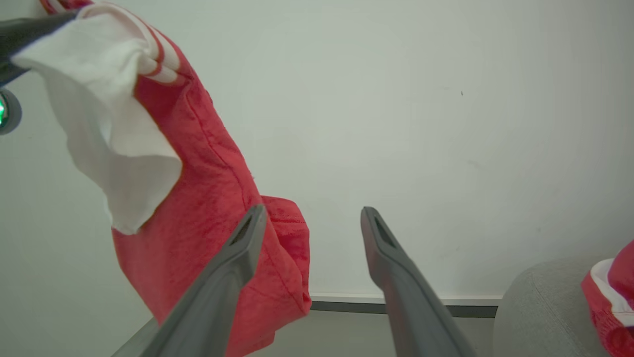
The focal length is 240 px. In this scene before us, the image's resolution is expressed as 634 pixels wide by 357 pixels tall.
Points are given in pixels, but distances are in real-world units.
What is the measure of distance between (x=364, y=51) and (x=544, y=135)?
42.3 cm

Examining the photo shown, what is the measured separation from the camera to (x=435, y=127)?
539 mm

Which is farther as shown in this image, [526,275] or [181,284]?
[526,275]

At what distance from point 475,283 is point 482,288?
25 millimetres

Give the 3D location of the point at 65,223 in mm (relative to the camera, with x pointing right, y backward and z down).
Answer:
(-668, -617, 66)

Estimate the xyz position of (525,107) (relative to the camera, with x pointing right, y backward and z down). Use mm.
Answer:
(435, -475, -188)

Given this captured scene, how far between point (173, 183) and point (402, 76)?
54.1 cm

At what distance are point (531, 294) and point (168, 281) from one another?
1.486 ft

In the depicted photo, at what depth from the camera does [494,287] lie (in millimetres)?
630

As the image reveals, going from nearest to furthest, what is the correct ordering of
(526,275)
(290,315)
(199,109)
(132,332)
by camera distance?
(199,109) → (290,315) → (526,275) → (132,332)

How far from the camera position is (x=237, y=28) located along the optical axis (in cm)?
58.9

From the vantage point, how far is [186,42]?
2.090 feet

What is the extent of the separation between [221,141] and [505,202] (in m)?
0.649

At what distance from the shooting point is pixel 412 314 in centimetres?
6.2

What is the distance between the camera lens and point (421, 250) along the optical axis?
2.138 ft

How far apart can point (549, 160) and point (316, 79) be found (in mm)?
550

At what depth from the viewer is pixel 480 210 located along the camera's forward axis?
572mm

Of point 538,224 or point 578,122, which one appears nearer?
point 578,122

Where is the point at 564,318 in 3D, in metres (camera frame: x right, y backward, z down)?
(0.301, -0.269, 0.144)

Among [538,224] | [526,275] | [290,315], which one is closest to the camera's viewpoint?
[290,315]

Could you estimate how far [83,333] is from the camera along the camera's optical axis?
62.5 cm

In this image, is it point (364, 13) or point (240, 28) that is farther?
point (240, 28)

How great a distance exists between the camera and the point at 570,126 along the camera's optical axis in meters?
0.461
